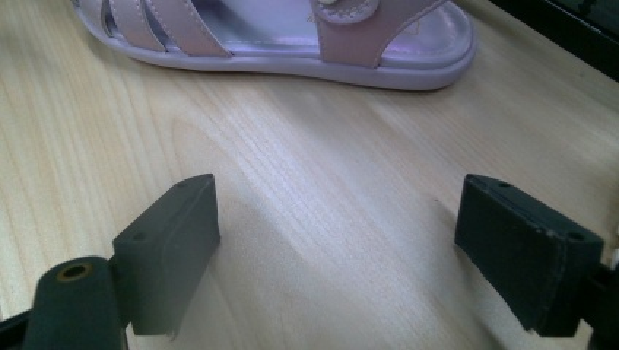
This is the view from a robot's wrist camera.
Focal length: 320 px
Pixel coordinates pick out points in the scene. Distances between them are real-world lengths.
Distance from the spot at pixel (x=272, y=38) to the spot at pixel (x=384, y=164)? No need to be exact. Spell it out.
seven centimetres
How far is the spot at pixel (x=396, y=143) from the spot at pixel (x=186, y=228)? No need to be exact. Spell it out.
eight centimetres
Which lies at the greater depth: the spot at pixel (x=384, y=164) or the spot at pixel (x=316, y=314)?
the spot at pixel (x=384, y=164)
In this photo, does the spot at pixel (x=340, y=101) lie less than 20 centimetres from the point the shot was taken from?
yep
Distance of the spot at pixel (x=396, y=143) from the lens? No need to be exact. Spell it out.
twelve centimetres
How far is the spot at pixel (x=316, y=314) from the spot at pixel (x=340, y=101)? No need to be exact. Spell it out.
eight centimetres
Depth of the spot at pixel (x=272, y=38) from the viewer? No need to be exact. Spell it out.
fourteen centimetres
